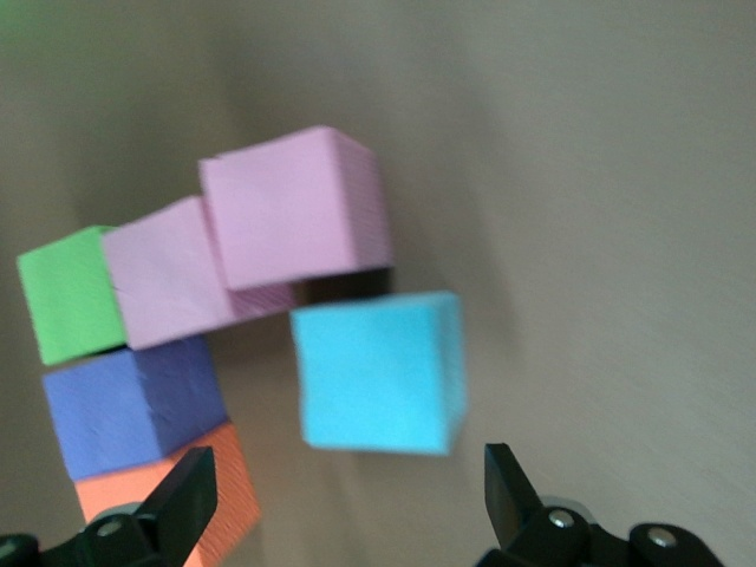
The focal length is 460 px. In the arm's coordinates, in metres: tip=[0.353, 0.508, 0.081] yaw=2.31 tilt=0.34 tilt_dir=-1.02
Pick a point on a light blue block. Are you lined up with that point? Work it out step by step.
Light blue block: at (378, 373)
Going straight down, the gripper lands at: (375, 425)
Offset right in the image ≈ 0.001 m
Offset up in the image ≈ 0.022 m
Image right, in the arm's axes = (cos(yaw), sin(yaw)) = (cos(2.31), sin(2.31)) = (-0.674, 0.739)
Image up, in the arm's axes = (-sin(yaw), cos(yaw)) = (-0.739, -0.674)
Move = offset right × image right + offset up × image up = 0.001 × (-0.674, 0.739) + 0.022 × (-0.739, -0.674) = (-0.017, -0.014) m
Target = tip + move = (0.353, 0.508) + (-0.017, -0.014) = (0.336, 0.494) m
Length of the move = √((-0.017)² + (-0.014)²) = 0.022 m
Lined up (within 0.02 m)? 0.022 ≥ 0.02, so no
